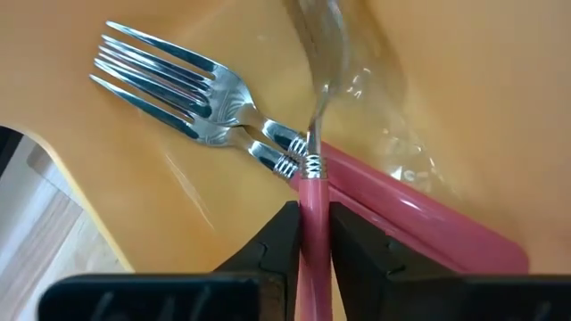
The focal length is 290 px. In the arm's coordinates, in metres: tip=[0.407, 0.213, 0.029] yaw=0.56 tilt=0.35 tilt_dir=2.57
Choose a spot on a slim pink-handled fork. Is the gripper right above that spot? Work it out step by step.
Slim pink-handled fork: at (285, 167)
Going straight down, the gripper lands at: (314, 213)
Offset right in the image ≈ -0.013 m
Offset up in the image ≈ 0.017 m
Image right, in the arm's axes = (cos(yaw), sin(yaw)) = (cos(0.56), sin(0.56)) = (0.847, 0.531)
Image up, in the arm's axes = (-sin(yaw), cos(yaw)) = (-0.531, 0.847)
Move = offset right × image right + offset up × image up = -0.013 × (0.847, 0.531) + 0.017 × (-0.531, 0.847) = (-0.020, 0.007) m
Target = tip + move = (0.407, 0.213) + (-0.020, 0.007) = (0.387, 0.220) m
Length of the move = √((-0.020)² + 0.007²) = 0.021 m
Lined up (within 0.02 m)? 0.021 ≥ 0.02, so no
